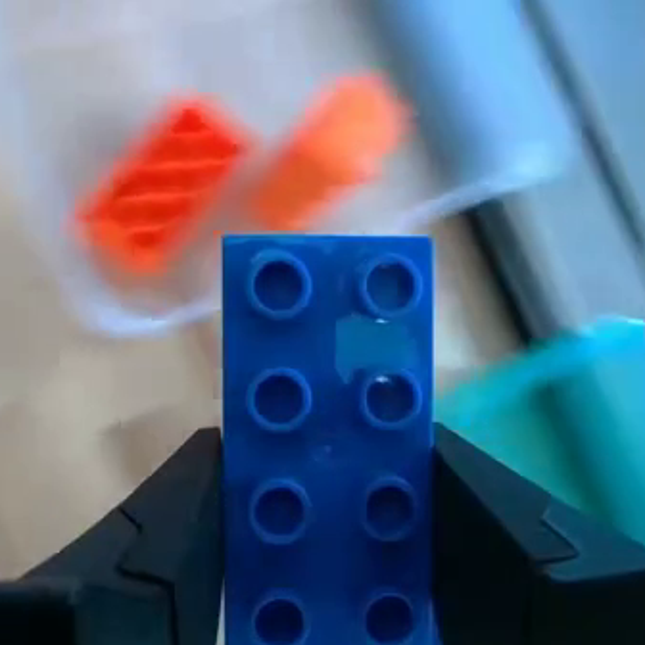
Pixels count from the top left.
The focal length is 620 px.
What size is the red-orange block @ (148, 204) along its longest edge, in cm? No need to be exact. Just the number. 7
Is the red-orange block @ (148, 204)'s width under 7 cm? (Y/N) Y
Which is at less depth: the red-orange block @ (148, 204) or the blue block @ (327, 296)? blue block
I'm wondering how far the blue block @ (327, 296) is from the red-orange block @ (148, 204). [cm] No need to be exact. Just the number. 14
